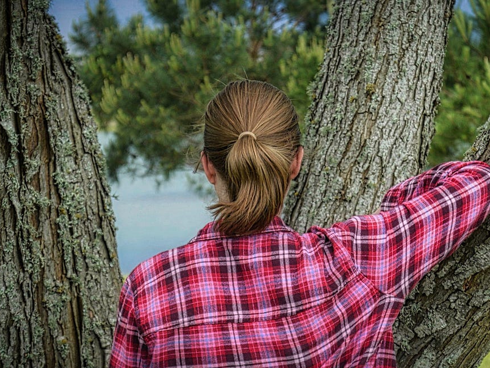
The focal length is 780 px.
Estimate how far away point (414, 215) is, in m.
1.292
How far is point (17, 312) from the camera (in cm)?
172.2
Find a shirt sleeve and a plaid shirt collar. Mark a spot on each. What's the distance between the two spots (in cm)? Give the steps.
Shirt sleeve: pixel (421, 224), depth ≈ 129.4 cm
Plaid shirt collar: pixel (217, 235), depth ≈ 128.2 cm
Offset in the image plane ≈ 33.4 cm
Depth offset = 129.4 - 128.2 = 1.2 cm
Distance = √(offset in the image plane² + depth offset²) = √(33.4² + 1.2²) = 33.4 cm
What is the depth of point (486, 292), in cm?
148.5
